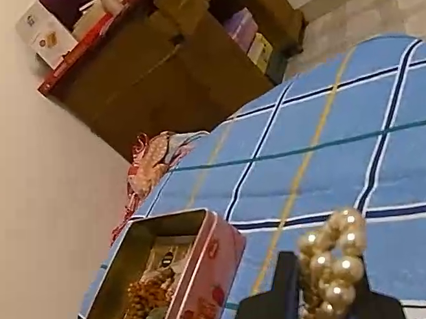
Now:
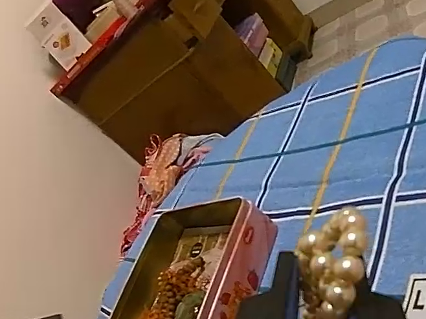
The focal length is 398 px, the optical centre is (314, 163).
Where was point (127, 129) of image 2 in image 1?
[115, 127]
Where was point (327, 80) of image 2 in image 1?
[303, 81]
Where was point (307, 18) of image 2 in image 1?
[298, 12]
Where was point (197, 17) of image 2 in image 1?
[183, 14]
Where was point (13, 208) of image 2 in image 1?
[1, 209]
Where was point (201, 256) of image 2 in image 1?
[171, 267]
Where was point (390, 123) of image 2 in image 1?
[364, 130]
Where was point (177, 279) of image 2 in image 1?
[145, 291]
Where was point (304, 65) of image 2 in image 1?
[295, 60]
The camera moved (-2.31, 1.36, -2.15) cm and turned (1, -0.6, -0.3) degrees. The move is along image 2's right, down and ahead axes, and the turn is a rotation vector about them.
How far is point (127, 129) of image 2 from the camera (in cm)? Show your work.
In image 1: (115, 127)
Lens distortion: too large to triangulate
Depth by eye ~ 144.5 cm
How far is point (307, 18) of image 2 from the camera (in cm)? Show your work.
In image 1: (298, 12)
Lens distortion: too large to triangulate
Depth by eye ~ 226.3 cm
